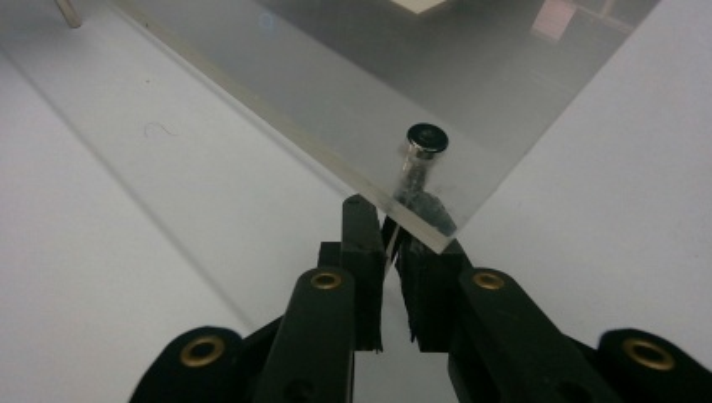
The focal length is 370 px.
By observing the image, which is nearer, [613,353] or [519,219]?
[613,353]

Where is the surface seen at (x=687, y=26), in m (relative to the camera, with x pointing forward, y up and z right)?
(0.194, 0.093, 0.177)

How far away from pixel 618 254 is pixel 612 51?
0.114 m

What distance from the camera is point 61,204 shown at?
14.2cm

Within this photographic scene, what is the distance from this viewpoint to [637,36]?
0.191 metres

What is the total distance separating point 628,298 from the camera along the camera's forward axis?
0.126 metres

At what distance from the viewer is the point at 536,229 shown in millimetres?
138

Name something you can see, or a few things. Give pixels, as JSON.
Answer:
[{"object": "dark-capped peg", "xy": [424, 141]}]

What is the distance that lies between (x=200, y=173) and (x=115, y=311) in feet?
0.191

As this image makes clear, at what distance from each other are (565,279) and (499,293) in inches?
3.18

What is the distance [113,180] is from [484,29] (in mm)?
188

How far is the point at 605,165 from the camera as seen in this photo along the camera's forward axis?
0.152m

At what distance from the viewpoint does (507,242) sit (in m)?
0.136

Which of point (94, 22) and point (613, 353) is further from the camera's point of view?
point (94, 22)

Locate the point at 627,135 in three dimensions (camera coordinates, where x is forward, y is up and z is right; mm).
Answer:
(160, 29, 120)

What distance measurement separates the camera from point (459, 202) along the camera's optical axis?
0.132m

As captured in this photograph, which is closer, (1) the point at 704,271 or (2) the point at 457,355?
(2) the point at 457,355

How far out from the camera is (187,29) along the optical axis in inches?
7.49
